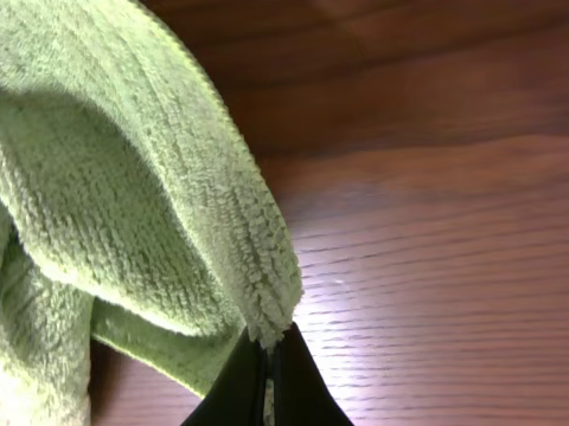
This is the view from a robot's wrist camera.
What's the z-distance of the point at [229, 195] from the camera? 10.4 centimetres
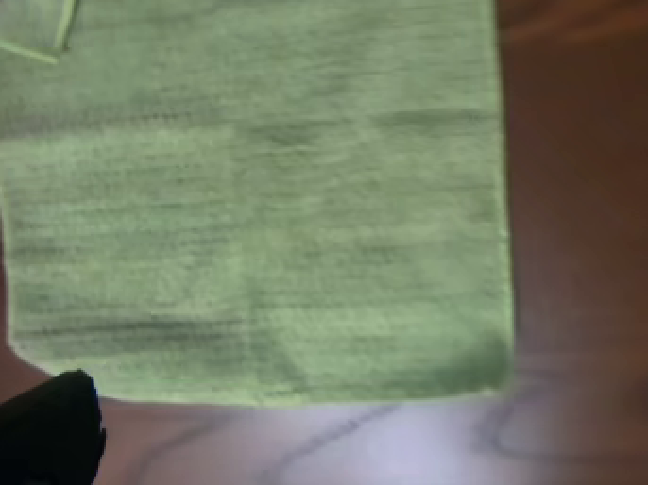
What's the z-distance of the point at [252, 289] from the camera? 36.7 centimetres
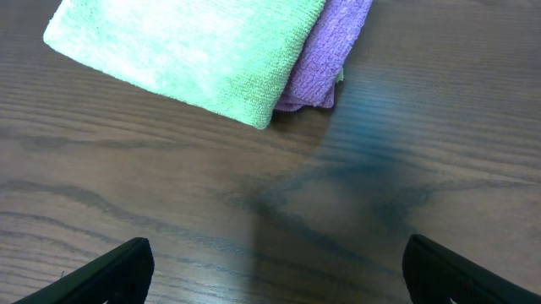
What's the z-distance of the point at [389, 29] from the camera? 25.8 centimetres
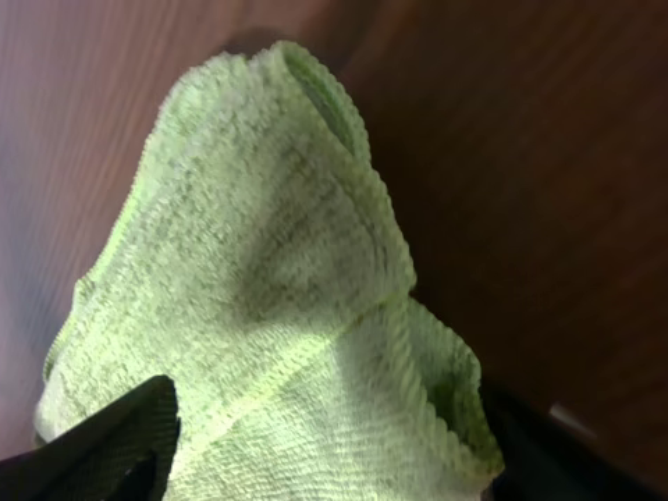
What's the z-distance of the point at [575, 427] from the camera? 8.4 centimetres
